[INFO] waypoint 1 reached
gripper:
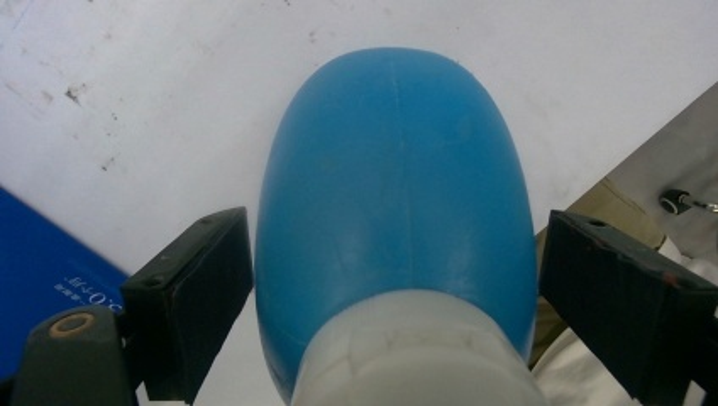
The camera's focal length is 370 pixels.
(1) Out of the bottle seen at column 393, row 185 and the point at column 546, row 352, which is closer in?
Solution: The bottle seen at column 393, row 185
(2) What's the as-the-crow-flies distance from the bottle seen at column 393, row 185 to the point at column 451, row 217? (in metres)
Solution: 0.013 m
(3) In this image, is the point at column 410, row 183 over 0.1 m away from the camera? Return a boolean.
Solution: False
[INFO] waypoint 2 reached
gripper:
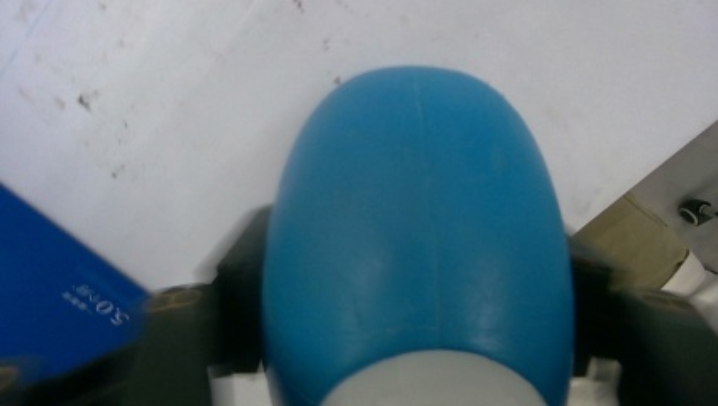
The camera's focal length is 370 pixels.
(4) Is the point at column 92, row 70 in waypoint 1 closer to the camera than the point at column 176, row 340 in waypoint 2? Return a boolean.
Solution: False
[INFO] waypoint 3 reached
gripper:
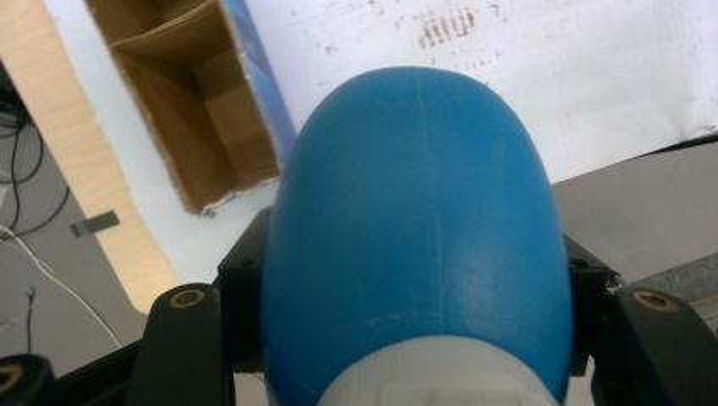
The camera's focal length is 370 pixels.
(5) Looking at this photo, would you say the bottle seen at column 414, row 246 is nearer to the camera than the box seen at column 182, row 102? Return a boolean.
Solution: True
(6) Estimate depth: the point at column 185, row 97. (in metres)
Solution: 0.410 m
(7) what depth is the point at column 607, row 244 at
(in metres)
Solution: 1.258 m
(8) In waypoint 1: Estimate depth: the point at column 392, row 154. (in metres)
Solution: 0.076 m
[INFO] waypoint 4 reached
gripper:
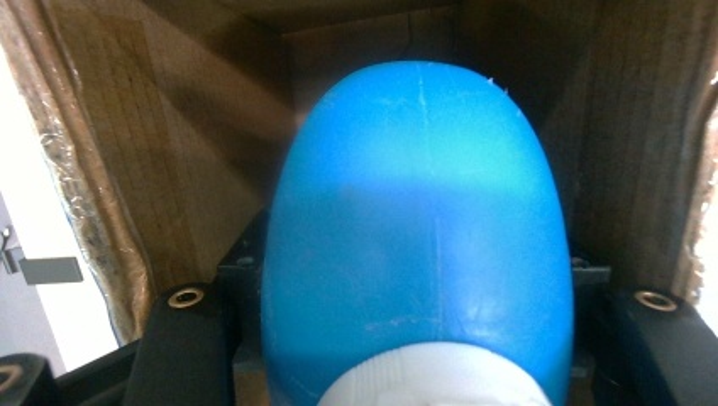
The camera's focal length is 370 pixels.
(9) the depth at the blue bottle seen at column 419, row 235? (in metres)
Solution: 0.064 m
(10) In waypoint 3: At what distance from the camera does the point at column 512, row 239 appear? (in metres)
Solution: 0.068 m
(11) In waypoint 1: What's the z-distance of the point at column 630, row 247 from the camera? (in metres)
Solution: 0.077 m
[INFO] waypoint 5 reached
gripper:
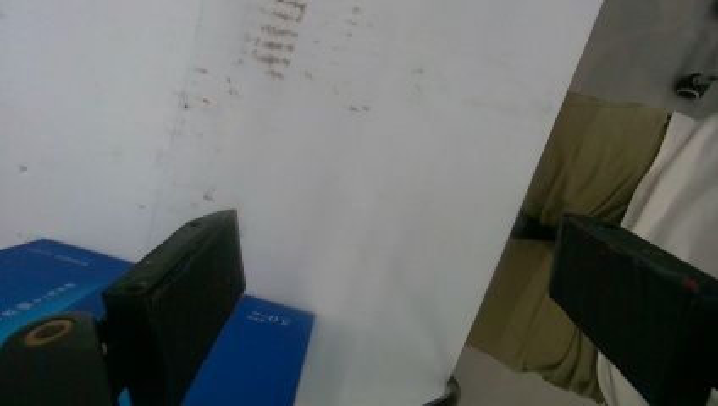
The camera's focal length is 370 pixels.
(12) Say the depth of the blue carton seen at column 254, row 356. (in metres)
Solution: 0.248 m
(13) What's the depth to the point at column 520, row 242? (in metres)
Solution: 0.539 m
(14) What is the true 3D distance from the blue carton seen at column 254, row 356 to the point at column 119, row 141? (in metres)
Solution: 0.210 m
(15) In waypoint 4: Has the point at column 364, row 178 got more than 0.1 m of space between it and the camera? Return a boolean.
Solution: False
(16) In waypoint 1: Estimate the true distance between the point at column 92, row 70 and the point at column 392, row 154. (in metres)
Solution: 0.210 m
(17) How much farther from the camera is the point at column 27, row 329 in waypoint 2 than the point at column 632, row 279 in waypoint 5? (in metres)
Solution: 0.104 m
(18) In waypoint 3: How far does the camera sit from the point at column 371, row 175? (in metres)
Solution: 0.071 m
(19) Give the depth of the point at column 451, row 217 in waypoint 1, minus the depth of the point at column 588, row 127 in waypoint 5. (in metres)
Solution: -0.348 m
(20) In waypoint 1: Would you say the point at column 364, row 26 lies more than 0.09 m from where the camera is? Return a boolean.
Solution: True
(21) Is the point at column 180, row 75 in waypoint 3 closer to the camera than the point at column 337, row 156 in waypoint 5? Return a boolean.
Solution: False
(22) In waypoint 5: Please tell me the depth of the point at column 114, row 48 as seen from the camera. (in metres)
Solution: 0.293 m
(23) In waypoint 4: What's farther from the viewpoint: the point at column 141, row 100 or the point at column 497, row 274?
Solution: The point at column 141, row 100
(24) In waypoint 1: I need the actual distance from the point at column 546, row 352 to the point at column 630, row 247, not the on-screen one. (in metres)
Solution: 0.341 m
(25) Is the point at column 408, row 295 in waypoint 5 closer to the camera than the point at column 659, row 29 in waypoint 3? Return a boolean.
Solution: True
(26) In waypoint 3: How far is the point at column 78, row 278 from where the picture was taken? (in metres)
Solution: 1.208 m
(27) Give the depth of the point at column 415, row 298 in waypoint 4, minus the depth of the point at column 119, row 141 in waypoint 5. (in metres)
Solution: -0.242 m
